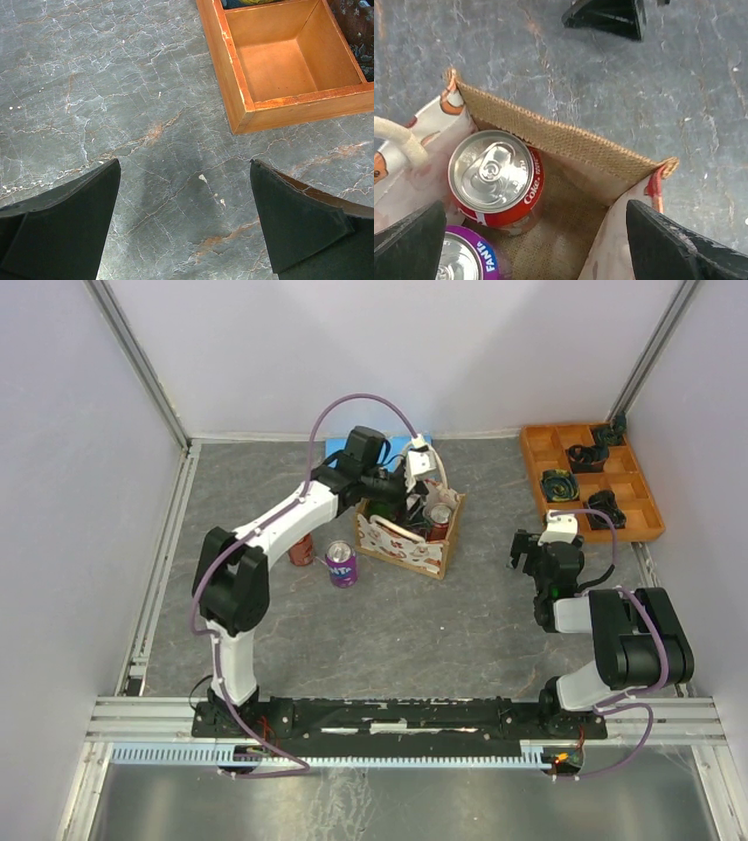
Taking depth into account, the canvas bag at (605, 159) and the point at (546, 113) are 6.5 inches apart.
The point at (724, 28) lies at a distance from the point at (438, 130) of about 13.1 inches.
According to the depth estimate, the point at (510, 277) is 11.2 inches from the camera.
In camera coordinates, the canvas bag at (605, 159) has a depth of 7.7 inches.
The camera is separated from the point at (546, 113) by 13.8 inches.
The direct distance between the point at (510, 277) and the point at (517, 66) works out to 8.4 inches.
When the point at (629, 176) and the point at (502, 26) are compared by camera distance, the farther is the point at (502, 26).
